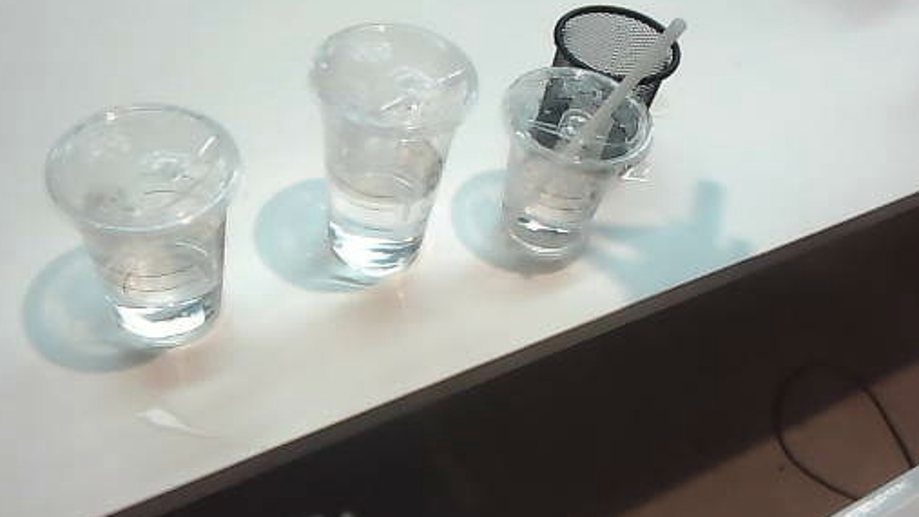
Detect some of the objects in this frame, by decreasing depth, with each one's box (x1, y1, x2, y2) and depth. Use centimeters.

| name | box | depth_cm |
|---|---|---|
| black mesh pen holder | [553, 5, 682, 107] | 61.0 |
| clear glass | [502, 67, 653, 259] | 52.5 |
| clear glass | [312, 24, 477, 278] | 46.2 |
| clear glass | [45, 105, 241, 346] | 42.3 |

